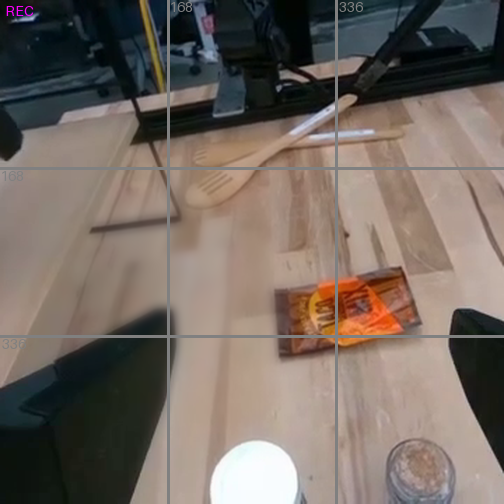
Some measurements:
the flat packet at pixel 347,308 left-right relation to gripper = right
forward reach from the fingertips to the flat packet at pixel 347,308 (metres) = 0.270
